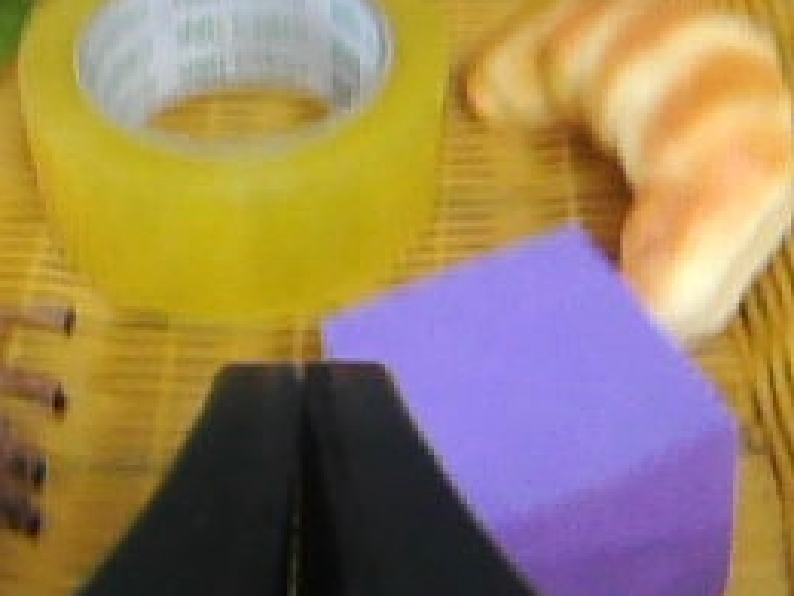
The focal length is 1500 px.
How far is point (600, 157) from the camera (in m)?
0.405
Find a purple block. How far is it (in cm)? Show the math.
Pixel: (587, 441)
Endpoints: (439, 275), (719, 591)
Size in the image = sqrt((719 - 439)^2 + (591 - 275)^2) = 422 px
Actual size: about 8.1 cm
Depth = focal length * actual size / size in the image = 1500 * 8.1 / 422 = 28.8 cm
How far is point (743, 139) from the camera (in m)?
0.351
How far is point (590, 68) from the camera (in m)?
0.383
